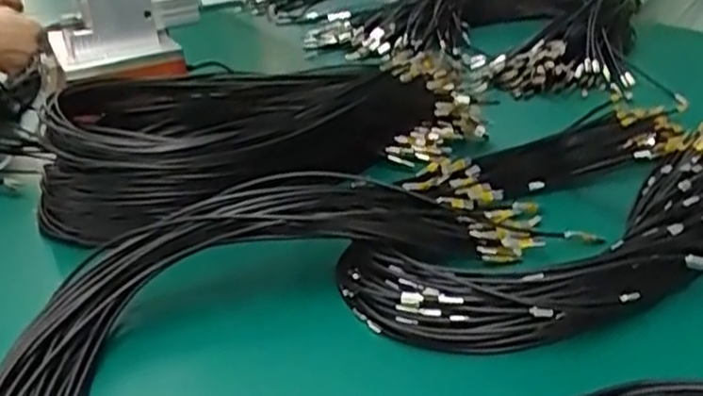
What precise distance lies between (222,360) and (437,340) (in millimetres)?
184

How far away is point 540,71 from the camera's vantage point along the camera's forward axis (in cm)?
101.9

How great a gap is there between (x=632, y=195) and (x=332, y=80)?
34.9 centimetres

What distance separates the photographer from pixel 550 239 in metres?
0.624

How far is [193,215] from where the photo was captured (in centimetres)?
60.6

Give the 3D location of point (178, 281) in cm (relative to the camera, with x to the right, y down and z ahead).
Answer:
(-14.2, 6.9, 59.4)

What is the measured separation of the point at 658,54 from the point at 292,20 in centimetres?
75.9

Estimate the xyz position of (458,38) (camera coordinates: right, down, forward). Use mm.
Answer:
(184, -274, 1241)

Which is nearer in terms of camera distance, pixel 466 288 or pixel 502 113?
pixel 466 288

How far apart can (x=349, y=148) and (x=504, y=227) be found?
281 millimetres

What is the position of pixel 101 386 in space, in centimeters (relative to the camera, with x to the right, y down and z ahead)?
(-19.4, 14.6, 56.2)

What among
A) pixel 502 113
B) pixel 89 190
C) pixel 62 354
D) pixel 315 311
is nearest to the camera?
pixel 62 354

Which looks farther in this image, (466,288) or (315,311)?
(315,311)

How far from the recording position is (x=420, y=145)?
836 mm

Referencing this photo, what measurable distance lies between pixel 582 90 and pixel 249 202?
59.9 cm

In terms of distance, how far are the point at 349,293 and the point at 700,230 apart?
291 millimetres

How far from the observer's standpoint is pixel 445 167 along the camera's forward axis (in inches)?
28.14

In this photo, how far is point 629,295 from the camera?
0.517 meters

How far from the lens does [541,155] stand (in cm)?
73.1

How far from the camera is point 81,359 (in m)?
0.520

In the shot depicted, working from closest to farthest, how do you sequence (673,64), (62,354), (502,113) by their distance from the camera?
(62,354) < (502,113) < (673,64)

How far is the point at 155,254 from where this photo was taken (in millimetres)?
572

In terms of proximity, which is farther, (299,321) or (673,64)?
(673,64)
